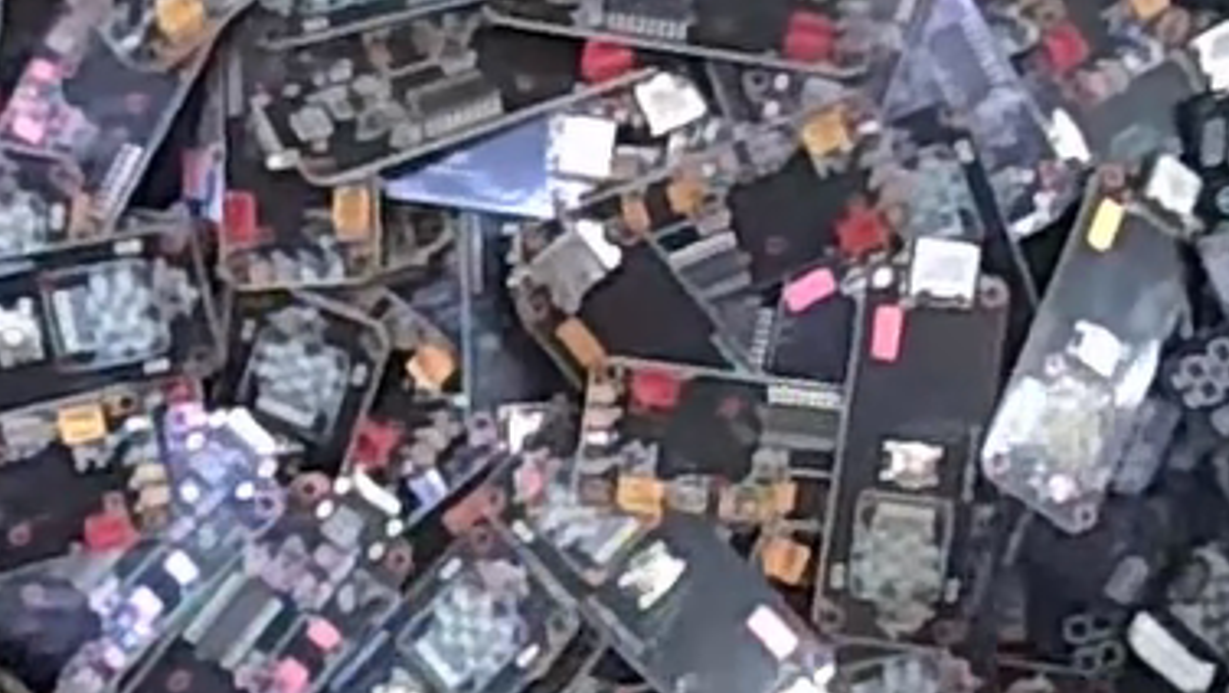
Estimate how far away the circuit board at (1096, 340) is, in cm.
25.9
